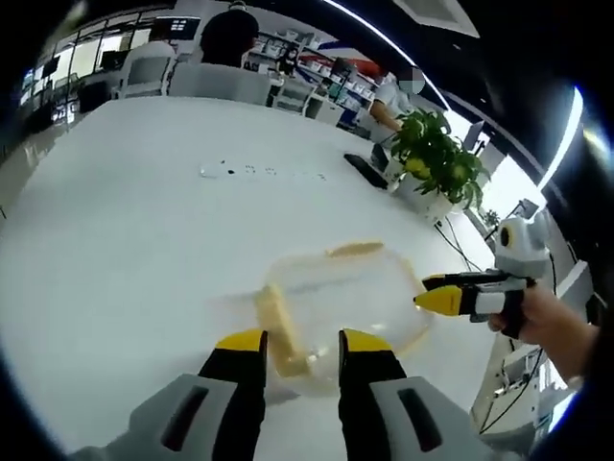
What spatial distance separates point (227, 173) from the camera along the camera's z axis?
311 mm

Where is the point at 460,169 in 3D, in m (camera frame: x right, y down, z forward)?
(0.450, -0.198, 0.434)

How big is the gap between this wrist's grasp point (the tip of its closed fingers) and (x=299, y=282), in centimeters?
10.4

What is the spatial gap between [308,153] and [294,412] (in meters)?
0.540

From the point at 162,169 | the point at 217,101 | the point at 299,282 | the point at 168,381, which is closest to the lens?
the point at 168,381

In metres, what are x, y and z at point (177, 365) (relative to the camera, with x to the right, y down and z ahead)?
(-0.103, 0.104, 0.118)

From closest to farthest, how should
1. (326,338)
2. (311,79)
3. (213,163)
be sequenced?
(326,338), (213,163), (311,79)

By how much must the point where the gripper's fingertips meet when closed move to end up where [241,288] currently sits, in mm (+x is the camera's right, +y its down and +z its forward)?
(-61, 1, 70)

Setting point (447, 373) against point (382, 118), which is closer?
point (447, 373)

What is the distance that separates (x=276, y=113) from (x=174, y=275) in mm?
768

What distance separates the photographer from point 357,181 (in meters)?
0.525

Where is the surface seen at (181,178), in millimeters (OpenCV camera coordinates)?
(-186, -91, 259)

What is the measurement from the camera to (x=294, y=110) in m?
2.494

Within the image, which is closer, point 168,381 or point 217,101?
point 168,381

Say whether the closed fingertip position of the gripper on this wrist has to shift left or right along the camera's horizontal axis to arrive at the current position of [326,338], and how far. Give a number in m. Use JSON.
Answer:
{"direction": "right", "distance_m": 0.026}

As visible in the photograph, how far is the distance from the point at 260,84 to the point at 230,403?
98.8 centimetres

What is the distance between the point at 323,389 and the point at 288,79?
9.854 feet

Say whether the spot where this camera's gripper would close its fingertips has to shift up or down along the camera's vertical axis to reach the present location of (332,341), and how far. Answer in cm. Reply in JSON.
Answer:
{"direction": "down", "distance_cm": 5.8}

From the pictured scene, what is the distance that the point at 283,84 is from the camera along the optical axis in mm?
2141

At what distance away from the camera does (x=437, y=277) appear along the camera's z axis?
0.681 ft

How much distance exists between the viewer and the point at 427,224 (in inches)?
22.61

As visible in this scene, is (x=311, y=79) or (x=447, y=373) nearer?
(x=447, y=373)

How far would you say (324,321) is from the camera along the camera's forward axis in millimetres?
207

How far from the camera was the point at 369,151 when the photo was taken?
900 mm

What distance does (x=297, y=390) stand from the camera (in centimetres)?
14.6

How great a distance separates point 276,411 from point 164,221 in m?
0.233

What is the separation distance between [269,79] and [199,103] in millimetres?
361
